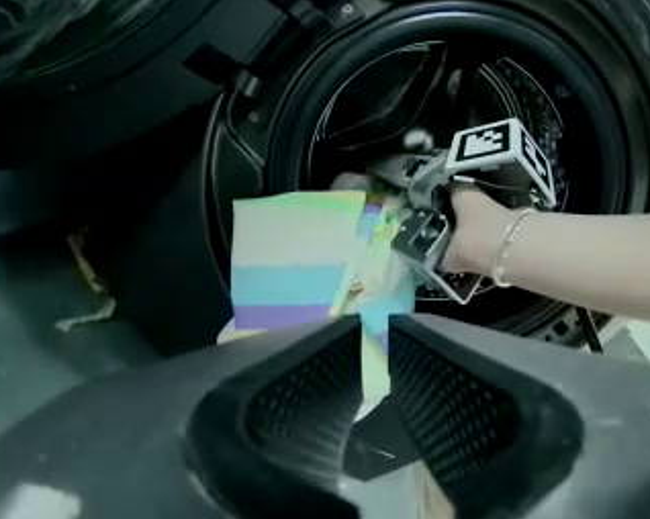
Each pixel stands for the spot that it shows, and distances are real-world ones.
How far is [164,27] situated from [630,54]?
406mm

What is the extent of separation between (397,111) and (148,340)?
0.646m

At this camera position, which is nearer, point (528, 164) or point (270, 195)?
point (528, 164)

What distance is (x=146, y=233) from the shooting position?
37.5 centimetres

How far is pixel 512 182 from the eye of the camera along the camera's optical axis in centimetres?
24.5

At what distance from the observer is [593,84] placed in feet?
0.629

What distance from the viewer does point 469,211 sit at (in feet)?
0.804

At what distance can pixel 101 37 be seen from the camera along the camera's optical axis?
146mm

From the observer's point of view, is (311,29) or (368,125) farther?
(368,125)

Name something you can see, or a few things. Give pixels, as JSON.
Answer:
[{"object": "cloth", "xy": [293, 270]}]

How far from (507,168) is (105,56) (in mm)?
336

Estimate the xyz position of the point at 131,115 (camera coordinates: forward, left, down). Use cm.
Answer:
(21.1, 15.8, -10.4)

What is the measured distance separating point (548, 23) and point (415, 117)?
1.524 ft

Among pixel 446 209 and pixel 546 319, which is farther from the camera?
pixel 546 319

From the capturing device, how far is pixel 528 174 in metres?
0.228

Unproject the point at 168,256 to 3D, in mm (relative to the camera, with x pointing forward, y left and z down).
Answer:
(375, 192, 3)

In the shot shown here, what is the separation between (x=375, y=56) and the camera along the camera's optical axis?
0.767 ft

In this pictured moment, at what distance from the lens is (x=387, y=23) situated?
0.698ft
